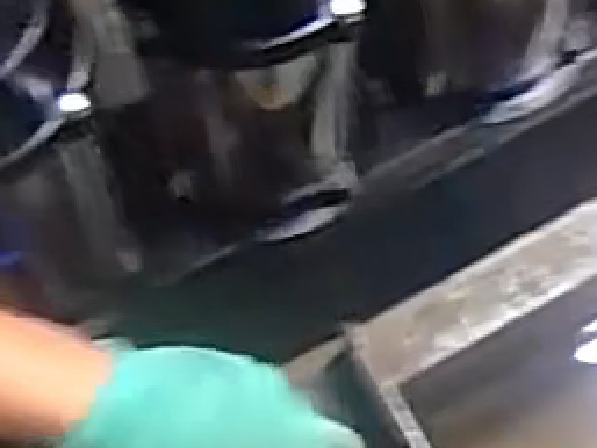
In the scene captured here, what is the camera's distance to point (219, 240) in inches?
31.01

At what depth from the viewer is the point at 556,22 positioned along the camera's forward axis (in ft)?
2.486

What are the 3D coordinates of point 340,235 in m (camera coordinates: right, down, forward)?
(0.038, 0.010, 1.190)

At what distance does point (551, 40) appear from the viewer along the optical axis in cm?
76.6

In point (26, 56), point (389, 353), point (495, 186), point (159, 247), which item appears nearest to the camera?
point (26, 56)

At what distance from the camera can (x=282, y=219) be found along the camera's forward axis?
0.766 meters

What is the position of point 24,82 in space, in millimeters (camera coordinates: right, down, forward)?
(-115, -60, 554)

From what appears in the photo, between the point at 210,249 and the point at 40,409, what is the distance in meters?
0.249

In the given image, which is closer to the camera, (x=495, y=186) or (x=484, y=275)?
(x=484, y=275)

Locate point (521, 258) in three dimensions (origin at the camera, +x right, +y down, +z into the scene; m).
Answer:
(0.129, 0.020, 0.757)

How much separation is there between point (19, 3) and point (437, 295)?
309mm

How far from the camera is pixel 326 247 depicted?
1.184 meters

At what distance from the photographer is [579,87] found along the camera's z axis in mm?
838

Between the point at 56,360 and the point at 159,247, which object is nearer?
the point at 56,360

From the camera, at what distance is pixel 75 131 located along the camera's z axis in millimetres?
595

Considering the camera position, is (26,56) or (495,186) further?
(495,186)

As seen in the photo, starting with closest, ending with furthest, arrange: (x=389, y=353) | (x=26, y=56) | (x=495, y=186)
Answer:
(x=26, y=56)
(x=389, y=353)
(x=495, y=186)

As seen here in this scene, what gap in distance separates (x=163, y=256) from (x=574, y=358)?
27.6 centimetres

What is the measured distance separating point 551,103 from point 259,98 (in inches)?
7.32

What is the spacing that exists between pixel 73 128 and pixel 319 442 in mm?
180

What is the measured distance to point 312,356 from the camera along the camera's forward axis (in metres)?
0.737

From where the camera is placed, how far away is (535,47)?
0.759 meters
